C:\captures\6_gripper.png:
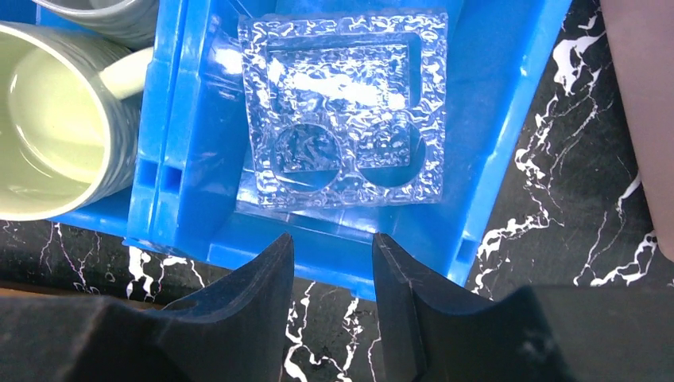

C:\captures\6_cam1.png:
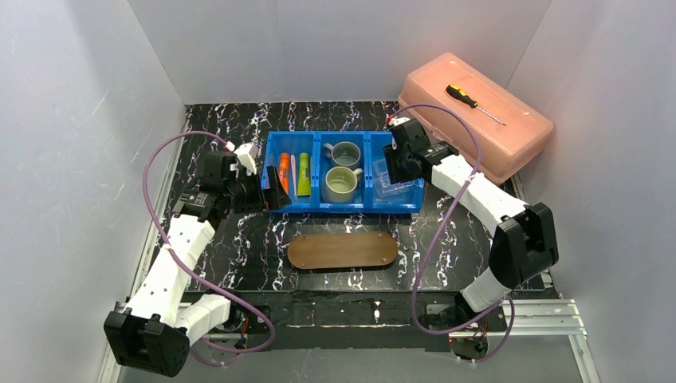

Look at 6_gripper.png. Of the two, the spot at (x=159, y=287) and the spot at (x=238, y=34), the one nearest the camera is the spot at (x=238, y=34).
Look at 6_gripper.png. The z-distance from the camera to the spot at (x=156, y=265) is 281 millimeters.
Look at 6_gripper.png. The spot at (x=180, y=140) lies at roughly 148 millimeters from the camera.
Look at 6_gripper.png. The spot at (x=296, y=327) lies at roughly 299 millimeters from the camera.
